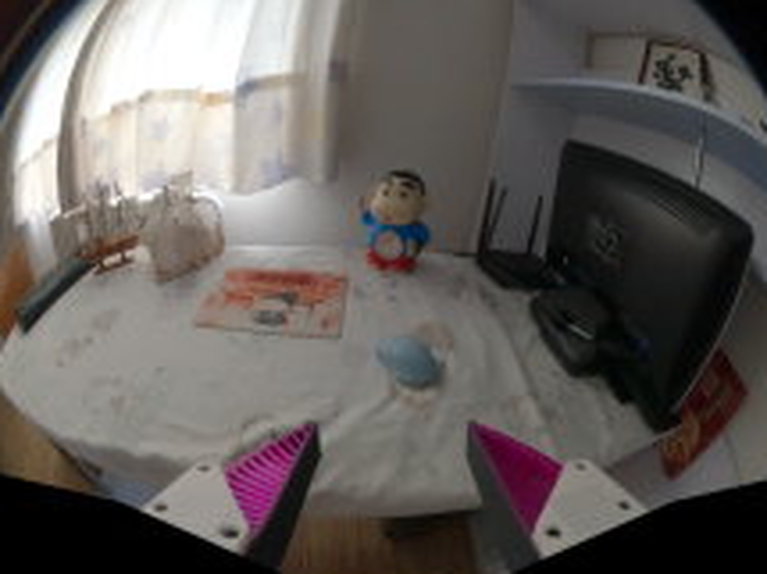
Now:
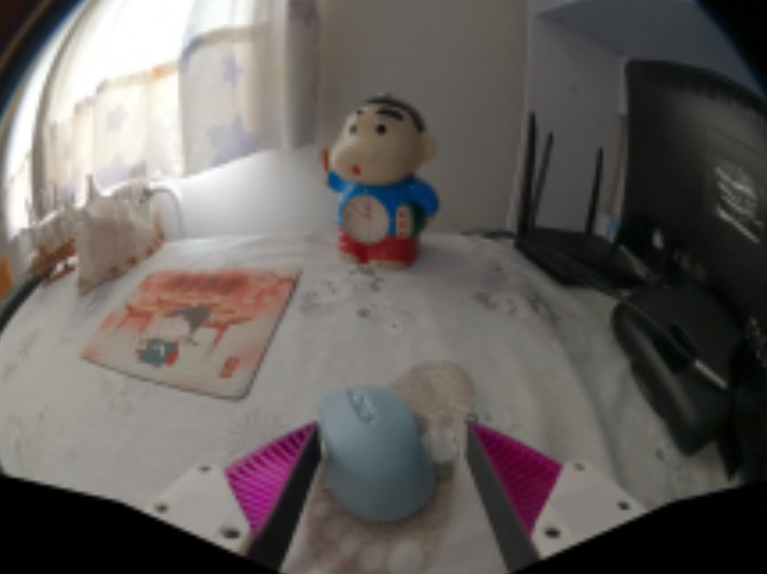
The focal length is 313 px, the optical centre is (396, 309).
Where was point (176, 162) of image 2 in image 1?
[225, 180]
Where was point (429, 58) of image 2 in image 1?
[425, 118]
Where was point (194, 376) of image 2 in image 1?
[304, 329]
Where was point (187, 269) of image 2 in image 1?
[261, 267]
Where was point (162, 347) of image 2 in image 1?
[273, 315]
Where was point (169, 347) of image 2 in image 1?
[278, 315]
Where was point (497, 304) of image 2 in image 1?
[462, 297]
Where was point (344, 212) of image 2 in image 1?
[373, 239]
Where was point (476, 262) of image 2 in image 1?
[449, 271]
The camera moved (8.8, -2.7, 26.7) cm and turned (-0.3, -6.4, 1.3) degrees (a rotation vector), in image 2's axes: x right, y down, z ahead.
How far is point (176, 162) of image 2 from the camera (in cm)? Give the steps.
Same point in image 1: (225, 180)
Lens distortion: too large to triangulate
Depth ≈ 50.3 cm
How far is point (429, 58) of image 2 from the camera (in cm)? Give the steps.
Same point in image 1: (425, 118)
Lens distortion: too large to triangulate
Depth ≈ 50.1 cm
